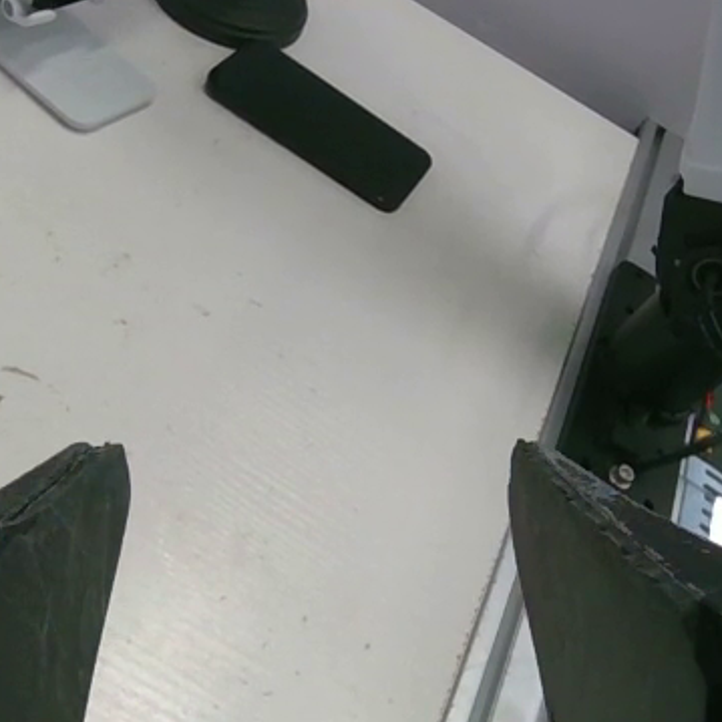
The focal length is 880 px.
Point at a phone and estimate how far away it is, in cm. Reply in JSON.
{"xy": [260, 85], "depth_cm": 55.9}
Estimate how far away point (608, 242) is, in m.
0.61
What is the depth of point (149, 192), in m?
0.48
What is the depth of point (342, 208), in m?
0.53
